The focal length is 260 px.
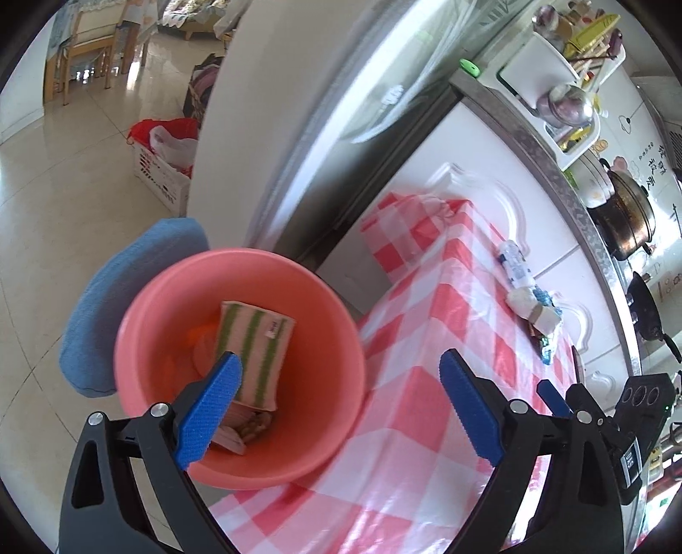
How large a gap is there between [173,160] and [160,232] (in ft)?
2.256

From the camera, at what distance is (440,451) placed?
0.157m

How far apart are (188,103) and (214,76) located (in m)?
0.302

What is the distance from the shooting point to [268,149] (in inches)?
10.81

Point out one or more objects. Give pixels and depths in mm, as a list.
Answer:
- bin (341, 323): 267 mm
- striped sponge (251, 341): 294 mm

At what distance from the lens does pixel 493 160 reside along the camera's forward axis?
0.416 meters

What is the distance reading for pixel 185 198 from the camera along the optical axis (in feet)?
2.325

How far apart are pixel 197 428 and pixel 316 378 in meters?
0.243

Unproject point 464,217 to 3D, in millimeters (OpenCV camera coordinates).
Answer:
(210, -110, 408)

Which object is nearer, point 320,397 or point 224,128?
point 320,397

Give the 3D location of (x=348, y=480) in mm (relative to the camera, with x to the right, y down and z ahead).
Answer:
(4, 130, 136)

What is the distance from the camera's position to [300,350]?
1.042ft

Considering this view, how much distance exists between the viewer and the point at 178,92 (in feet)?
3.141

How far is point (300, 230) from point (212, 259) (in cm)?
46.9

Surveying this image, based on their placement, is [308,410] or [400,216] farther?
[400,216]

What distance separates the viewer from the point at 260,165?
0.963 ft

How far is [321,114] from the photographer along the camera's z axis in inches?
8.44

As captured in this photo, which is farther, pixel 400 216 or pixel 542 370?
pixel 400 216
